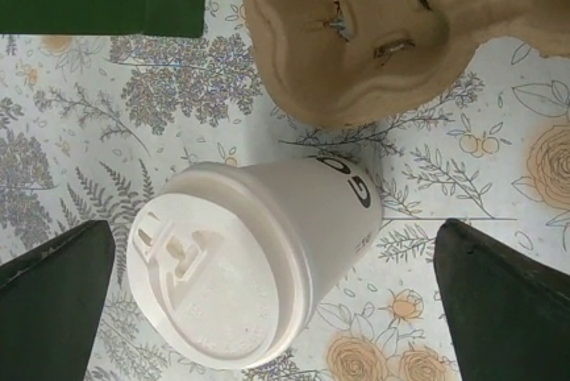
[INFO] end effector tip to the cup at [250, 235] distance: 6cm.
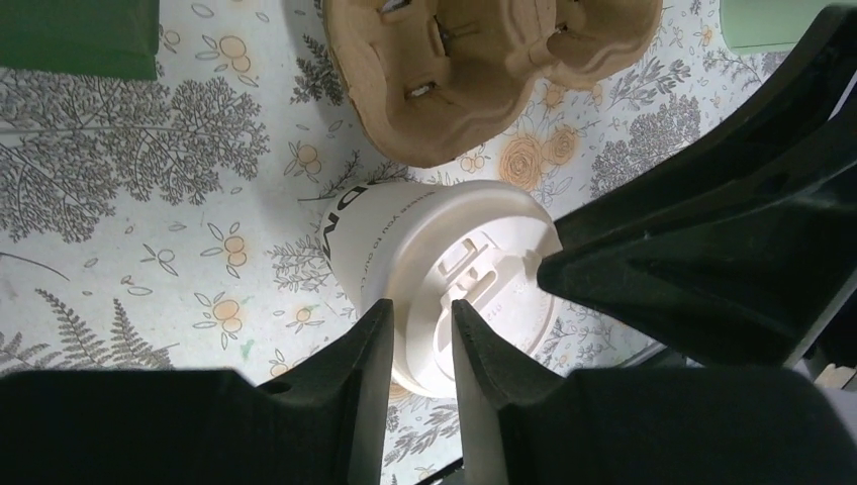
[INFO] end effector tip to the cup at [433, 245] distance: 2cm.
